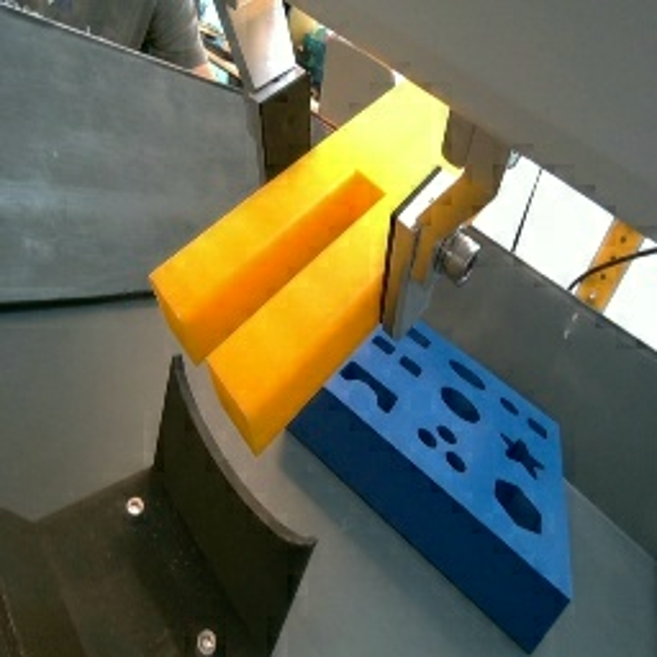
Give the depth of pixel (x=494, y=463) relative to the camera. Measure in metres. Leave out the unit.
0.350

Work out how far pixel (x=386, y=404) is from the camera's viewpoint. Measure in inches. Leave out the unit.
14.6

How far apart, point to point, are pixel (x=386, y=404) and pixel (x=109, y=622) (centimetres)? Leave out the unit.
24.7

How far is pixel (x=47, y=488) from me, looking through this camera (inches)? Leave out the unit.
9.4

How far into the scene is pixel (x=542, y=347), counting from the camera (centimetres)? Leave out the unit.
51.2

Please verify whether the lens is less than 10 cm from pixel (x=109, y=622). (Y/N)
N.

